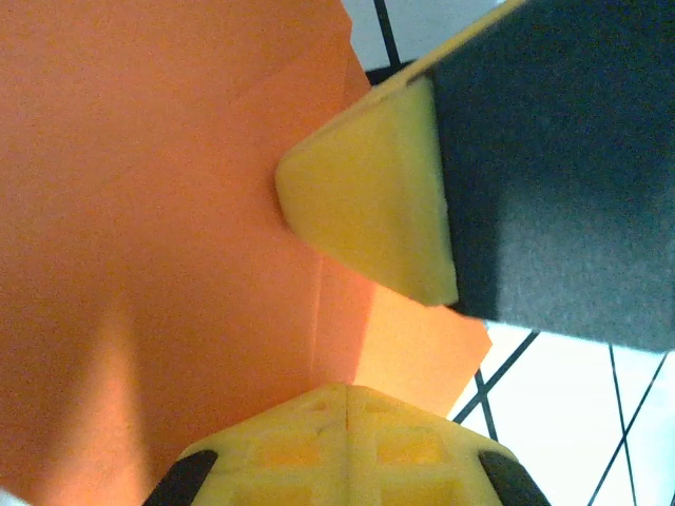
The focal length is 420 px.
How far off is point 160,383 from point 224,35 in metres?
0.06

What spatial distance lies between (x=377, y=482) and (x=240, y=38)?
0.08 m

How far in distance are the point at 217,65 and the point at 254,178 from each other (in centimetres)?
2.2

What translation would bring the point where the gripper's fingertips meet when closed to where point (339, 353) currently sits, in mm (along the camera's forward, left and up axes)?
(2, 1, 12)

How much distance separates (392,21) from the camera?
4.14 inches

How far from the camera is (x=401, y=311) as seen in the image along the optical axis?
4.22 inches

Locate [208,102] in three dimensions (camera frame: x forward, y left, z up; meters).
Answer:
(0.076, 0.023, 0.028)

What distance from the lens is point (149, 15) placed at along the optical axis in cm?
6.9

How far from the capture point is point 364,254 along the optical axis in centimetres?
7.0

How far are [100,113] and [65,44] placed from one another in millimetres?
10

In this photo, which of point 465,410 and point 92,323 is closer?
point 92,323

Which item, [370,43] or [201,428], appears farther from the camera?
[370,43]

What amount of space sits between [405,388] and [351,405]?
0.109 ft

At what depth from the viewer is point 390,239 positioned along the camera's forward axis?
64mm

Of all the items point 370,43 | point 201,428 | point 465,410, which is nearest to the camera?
point 201,428

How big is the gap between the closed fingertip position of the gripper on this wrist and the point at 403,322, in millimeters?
27

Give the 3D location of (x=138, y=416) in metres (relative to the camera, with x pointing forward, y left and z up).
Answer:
(0.069, 0.033, -0.027)

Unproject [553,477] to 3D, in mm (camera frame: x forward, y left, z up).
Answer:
(166, -88, -89)

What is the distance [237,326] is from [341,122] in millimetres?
42

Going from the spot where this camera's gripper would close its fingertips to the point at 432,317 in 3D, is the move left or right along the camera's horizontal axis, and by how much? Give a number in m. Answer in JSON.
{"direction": "right", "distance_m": 0.025}

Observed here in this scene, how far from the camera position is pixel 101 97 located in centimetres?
6.5

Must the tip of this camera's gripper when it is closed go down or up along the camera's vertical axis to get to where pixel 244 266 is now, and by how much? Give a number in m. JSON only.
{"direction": "up", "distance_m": 0.032}

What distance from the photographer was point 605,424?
200mm

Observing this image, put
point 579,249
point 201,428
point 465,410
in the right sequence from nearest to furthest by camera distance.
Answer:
point 579,249 → point 201,428 → point 465,410

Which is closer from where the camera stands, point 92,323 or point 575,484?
point 92,323

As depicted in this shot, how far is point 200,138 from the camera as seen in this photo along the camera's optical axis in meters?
0.07

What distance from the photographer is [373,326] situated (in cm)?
10.2
